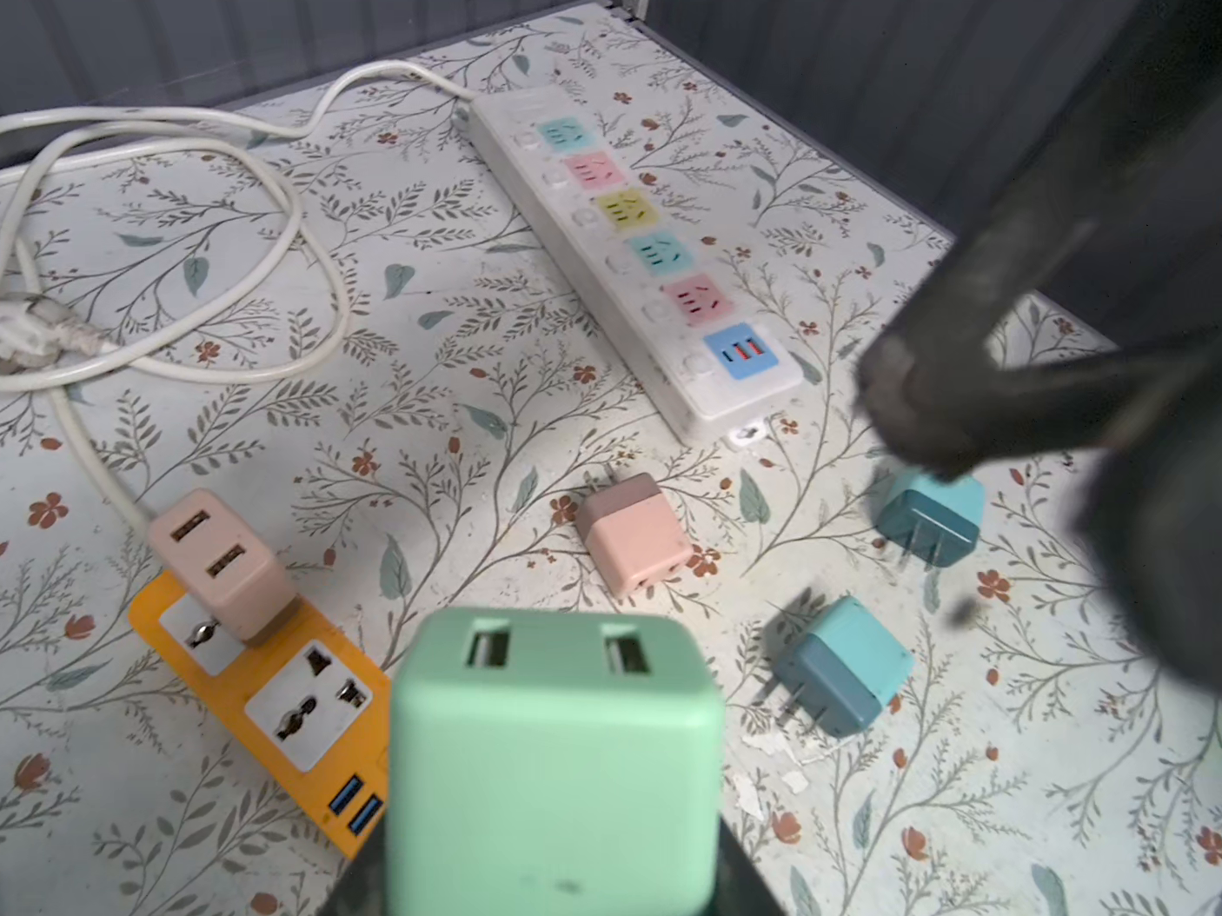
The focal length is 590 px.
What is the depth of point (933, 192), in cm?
53.8
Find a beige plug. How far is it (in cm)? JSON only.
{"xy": [220, 561], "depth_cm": 19.6}
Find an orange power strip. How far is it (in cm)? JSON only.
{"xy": [288, 695], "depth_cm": 21.9}
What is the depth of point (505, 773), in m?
0.066
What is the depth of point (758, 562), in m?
0.307
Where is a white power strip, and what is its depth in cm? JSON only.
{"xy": [632, 245], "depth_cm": 37.2}
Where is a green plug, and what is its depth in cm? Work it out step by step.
Position in the image: (550, 769)
Opposite edges: (387, 809), (718, 825)
Span in pixels = √((718 - 387)² + (825 - 809)²) = 331 px
Real span ≈ 3.9 cm
Distance = focal length · real span / span in pixels = 590 · 3.9 / 331 = 7.0 cm
